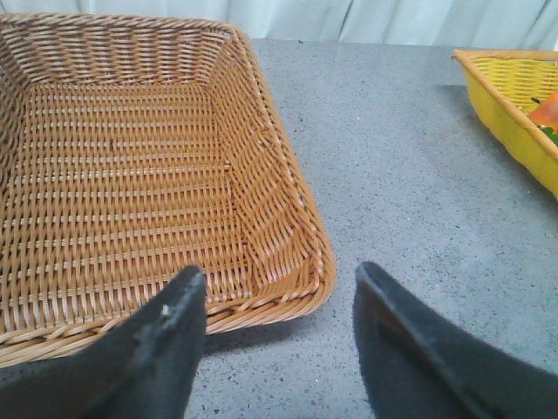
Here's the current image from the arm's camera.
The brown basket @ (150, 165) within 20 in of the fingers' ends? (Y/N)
Y
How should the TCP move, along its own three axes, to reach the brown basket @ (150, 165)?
4.1 in left, 1.3 in down and 9.8 in forward
